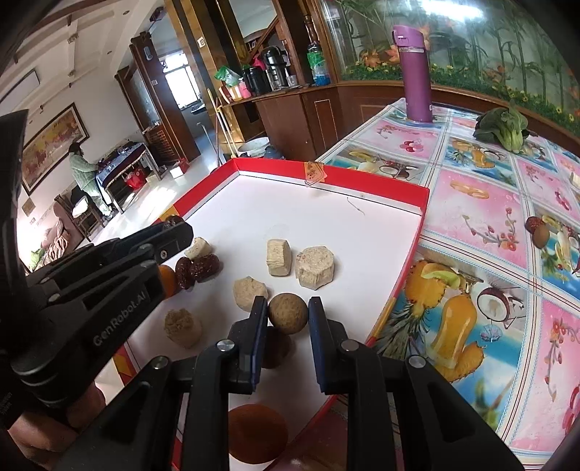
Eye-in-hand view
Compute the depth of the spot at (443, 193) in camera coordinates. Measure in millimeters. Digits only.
202

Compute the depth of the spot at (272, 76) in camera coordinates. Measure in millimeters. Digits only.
1326

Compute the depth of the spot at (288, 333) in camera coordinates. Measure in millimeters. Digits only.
113

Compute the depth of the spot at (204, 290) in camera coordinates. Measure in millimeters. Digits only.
177

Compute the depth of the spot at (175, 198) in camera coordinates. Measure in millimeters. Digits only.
2258

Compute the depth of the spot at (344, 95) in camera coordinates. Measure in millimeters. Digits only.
1127

